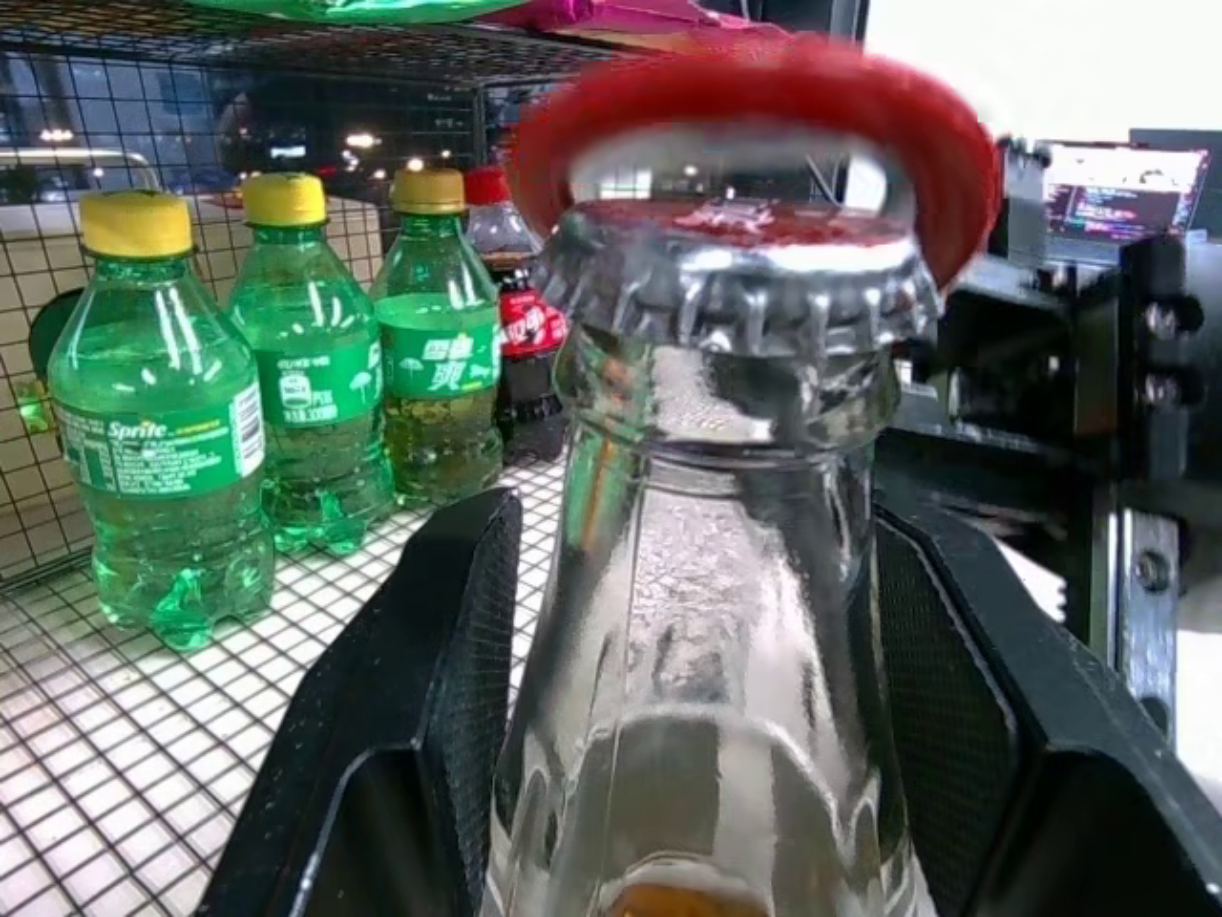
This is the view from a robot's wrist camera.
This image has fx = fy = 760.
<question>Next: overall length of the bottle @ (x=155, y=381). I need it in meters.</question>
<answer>0.161 m</answer>
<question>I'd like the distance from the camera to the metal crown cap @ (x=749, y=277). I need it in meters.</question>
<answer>0.061 m</answer>
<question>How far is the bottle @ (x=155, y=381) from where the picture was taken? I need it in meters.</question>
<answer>0.247 m</answer>
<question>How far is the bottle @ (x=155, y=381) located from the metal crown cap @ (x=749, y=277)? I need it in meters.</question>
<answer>0.247 m</answer>
